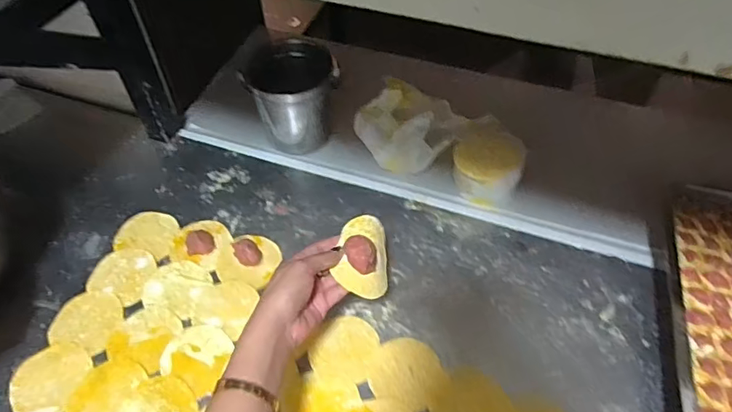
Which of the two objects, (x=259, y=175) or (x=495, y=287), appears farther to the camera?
(x=259, y=175)

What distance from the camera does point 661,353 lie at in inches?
22.65

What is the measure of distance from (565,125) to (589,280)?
0.284 meters

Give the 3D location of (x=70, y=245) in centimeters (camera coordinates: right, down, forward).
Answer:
(-39.6, 5.3, 66.0)

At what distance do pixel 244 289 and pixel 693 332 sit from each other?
527 mm

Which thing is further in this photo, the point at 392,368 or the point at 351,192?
the point at 351,192

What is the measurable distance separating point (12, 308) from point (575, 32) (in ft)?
2.641

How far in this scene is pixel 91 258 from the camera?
0.648m

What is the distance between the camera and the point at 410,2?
538 millimetres

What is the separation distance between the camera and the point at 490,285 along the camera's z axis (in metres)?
0.631

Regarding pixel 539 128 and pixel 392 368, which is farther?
pixel 539 128

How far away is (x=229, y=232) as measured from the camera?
2.233ft

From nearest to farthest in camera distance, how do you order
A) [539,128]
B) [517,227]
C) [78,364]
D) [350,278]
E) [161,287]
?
[350,278]
[78,364]
[161,287]
[517,227]
[539,128]

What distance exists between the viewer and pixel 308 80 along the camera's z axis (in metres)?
0.719

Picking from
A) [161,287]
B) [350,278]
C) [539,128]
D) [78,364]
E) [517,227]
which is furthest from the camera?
[539,128]

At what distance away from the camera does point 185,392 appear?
54.5 centimetres

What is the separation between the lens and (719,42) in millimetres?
458

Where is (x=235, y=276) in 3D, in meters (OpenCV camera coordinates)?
(-0.169, 0.091, 0.637)

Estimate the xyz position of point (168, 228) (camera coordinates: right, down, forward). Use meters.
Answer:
(-0.273, 0.032, 0.681)

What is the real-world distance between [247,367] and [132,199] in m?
0.419

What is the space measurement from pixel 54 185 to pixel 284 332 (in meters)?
0.561

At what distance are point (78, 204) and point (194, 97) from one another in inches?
10.05

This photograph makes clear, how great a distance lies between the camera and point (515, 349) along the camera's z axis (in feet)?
1.899
